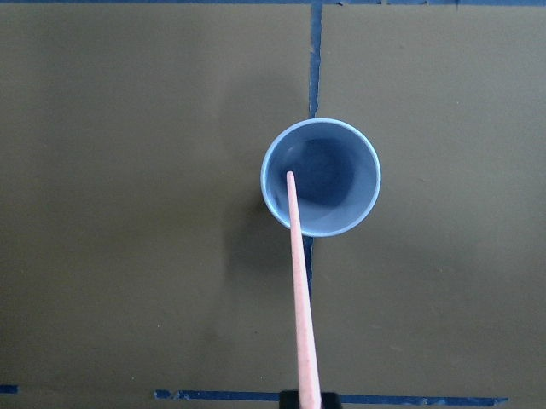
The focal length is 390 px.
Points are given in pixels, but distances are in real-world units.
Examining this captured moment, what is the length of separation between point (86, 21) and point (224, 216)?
22.2 centimetres

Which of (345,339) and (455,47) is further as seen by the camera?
(345,339)

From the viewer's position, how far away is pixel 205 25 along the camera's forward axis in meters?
0.363

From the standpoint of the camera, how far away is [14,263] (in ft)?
1.318

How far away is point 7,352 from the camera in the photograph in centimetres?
41.6

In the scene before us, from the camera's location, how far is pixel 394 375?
40.9 centimetres

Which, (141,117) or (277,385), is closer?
(141,117)

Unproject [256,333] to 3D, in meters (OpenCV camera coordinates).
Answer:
(-0.018, 0.134, 0.406)

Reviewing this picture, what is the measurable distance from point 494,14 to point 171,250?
0.375m

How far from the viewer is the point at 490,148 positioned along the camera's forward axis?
0.373 meters

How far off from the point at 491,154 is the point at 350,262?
16.9 centimetres

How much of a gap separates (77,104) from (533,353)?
518 millimetres

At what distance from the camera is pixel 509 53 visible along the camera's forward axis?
0.360 meters

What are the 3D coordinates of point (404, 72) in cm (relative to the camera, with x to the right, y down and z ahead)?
(12.1, -12.2, 36.5)

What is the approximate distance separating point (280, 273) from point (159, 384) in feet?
0.584

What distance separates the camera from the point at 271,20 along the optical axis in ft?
1.185

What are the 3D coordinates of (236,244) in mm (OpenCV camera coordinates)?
(-37, 41, 393)

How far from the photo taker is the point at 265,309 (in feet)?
1.319

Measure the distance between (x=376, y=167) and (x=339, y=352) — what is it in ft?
0.733

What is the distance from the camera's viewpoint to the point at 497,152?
0.373 meters

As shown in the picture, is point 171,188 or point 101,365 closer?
point 171,188
